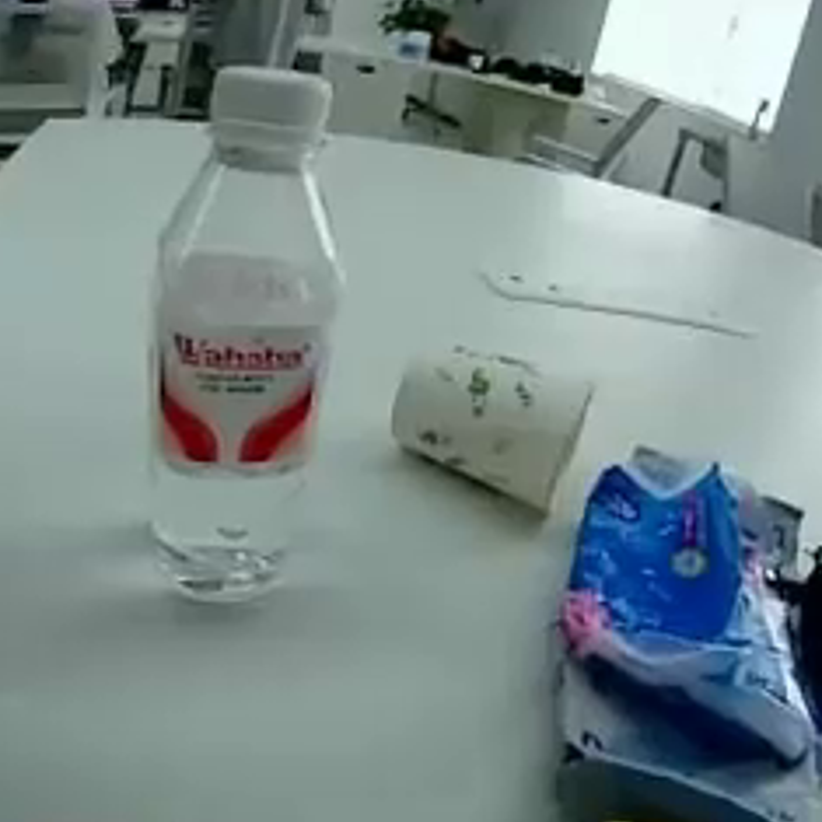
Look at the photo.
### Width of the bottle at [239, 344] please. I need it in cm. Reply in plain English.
A grasp on the bottle at [239, 344] requires a jaw opening of about 5.1 cm.

